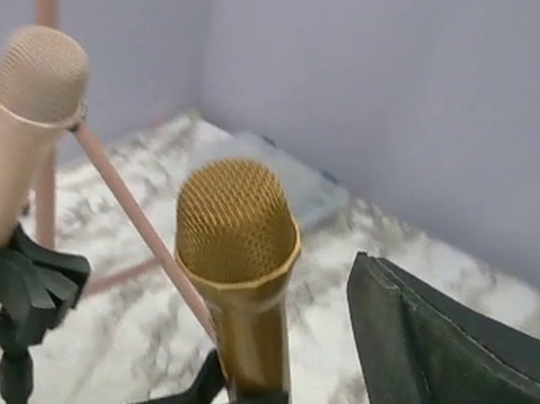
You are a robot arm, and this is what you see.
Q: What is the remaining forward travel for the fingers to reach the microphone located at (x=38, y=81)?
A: Around 5.8in forward.
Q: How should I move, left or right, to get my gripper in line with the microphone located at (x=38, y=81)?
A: My answer: left.
